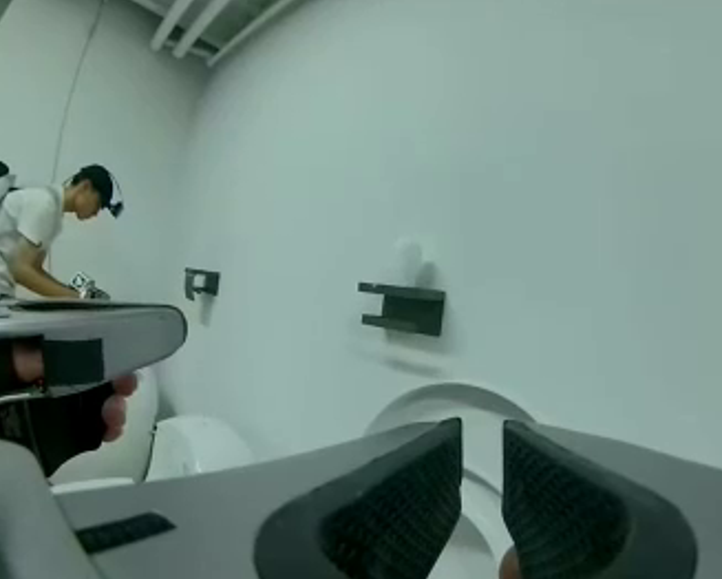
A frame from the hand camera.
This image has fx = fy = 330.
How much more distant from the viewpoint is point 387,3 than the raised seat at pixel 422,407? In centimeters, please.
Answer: 51.0 centimeters.
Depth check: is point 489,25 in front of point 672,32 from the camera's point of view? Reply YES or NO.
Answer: NO.
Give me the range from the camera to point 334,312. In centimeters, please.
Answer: 91.0 centimeters.
